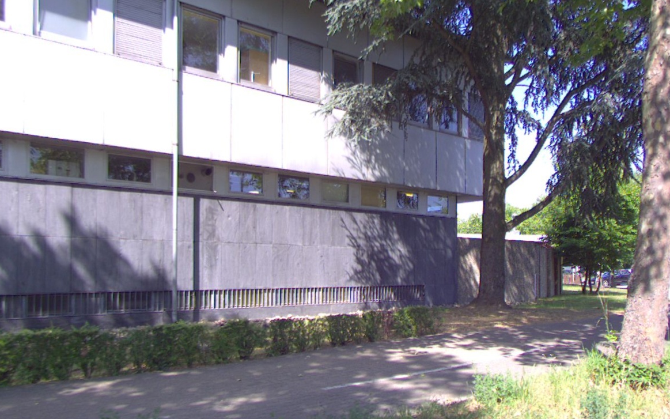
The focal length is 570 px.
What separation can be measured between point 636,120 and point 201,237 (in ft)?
39.9

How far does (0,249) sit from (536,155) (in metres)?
13.6

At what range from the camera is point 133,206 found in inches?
508

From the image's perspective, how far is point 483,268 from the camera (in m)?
16.8

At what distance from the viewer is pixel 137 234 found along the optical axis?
12904 millimetres

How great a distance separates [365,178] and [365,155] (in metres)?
0.64

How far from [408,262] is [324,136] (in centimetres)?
670

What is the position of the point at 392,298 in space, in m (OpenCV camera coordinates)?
(1.80, 2.70, 17.77)

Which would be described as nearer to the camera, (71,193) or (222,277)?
(71,193)

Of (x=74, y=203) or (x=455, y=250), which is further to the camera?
(x=455, y=250)

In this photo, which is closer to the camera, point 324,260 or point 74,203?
point 74,203

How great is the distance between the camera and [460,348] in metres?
9.64

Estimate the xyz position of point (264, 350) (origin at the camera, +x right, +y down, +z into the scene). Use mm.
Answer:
(-1155, 2214, 9234)

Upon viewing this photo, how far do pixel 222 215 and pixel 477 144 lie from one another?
9978 millimetres

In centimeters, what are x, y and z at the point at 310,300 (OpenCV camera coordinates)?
(-67, 245, 1586)

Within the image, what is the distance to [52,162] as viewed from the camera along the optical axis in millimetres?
12295

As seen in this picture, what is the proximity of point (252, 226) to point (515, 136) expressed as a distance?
6856 mm

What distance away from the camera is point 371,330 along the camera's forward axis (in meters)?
10.3

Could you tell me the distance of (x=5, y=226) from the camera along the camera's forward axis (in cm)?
1129

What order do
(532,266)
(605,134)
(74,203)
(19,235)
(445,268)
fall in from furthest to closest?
(532,266)
(445,268)
(605,134)
(74,203)
(19,235)

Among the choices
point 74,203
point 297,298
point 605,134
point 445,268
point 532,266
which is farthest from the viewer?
point 532,266

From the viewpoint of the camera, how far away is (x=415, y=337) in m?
10.7

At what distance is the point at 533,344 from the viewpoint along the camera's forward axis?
10301 millimetres
